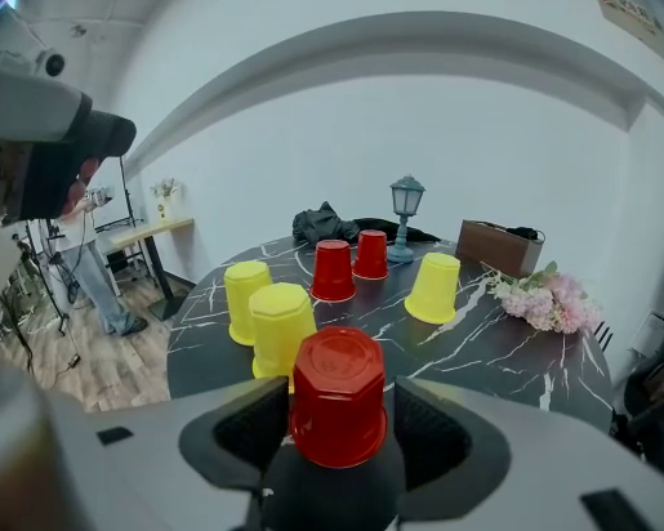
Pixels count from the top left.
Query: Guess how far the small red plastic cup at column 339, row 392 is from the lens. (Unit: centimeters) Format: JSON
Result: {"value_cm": 8.6}
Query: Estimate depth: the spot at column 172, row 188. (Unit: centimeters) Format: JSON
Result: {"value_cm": 125.1}
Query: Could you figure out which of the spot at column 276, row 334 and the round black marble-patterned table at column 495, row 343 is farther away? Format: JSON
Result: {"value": "round black marble-patterned table at column 495, row 343"}
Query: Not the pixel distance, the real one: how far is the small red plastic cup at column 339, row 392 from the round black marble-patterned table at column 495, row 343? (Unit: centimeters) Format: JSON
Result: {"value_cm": 22.5}
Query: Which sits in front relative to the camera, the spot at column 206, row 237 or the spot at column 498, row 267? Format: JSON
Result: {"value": "spot at column 498, row 267"}
